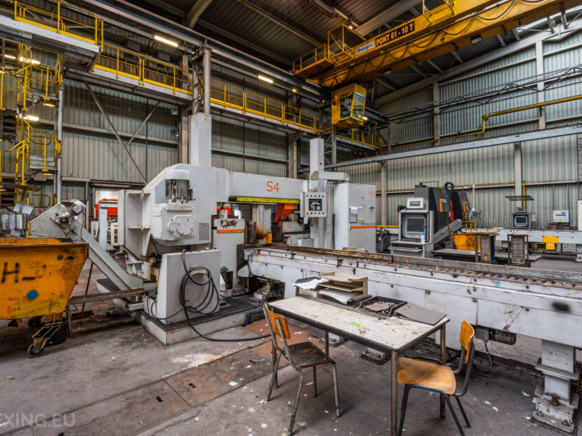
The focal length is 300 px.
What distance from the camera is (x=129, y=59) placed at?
8.81 metres

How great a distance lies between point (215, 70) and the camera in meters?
10.6

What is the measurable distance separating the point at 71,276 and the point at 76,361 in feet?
2.60

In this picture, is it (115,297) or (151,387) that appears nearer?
(151,387)

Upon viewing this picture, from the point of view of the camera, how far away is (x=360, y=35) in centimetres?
976

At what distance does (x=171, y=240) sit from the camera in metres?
3.35

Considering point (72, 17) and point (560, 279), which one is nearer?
point (560, 279)

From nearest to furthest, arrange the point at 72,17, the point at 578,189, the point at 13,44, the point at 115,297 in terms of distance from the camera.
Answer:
the point at 115,297, the point at 13,44, the point at 72,17, the point at 578,189

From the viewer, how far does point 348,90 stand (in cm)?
1064

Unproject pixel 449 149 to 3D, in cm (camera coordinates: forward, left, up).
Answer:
(974, -492, 217)

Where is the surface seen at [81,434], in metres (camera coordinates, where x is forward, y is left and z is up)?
(1.79, 1.31, -1.35)

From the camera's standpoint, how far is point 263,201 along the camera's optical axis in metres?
4.59

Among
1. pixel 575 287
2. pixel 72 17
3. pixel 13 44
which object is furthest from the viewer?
pixel 72 17

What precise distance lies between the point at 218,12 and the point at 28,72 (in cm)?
577

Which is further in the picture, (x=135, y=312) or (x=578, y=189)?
(x=578, y=189)

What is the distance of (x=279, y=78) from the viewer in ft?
33.1

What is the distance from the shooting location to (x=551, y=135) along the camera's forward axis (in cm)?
832

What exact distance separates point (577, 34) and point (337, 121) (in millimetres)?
8280

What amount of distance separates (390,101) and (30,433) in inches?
634

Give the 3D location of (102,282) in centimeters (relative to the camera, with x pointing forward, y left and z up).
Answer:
(464, 306, -105)

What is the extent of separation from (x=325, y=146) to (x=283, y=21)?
497 cm

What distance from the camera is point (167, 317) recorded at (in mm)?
3200

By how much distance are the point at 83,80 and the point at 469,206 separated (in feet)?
42.7
